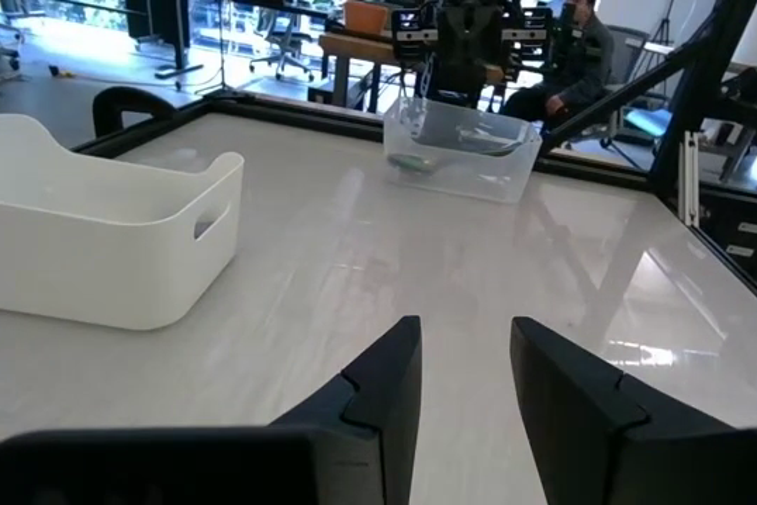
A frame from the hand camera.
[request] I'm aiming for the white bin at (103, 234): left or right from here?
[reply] left
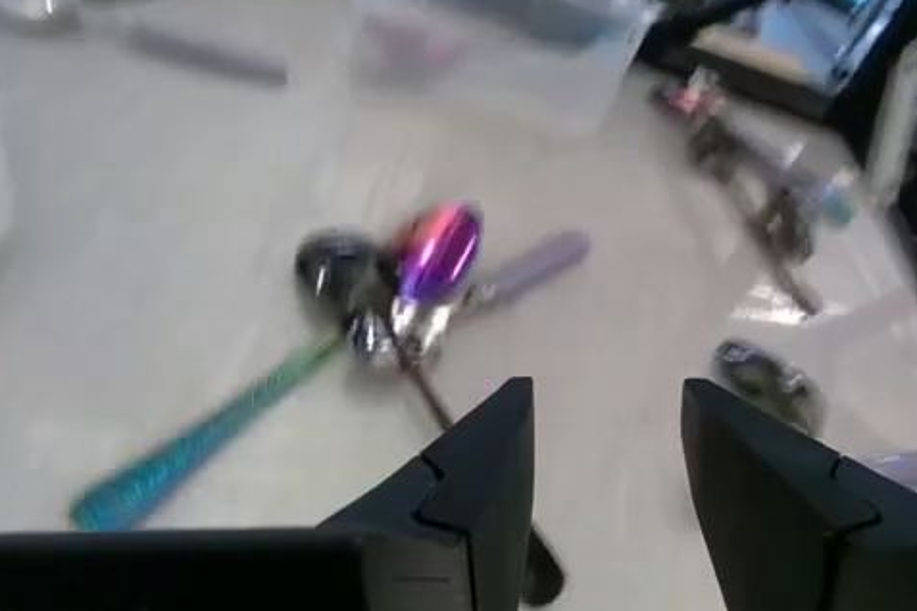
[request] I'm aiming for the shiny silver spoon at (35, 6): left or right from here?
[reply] left
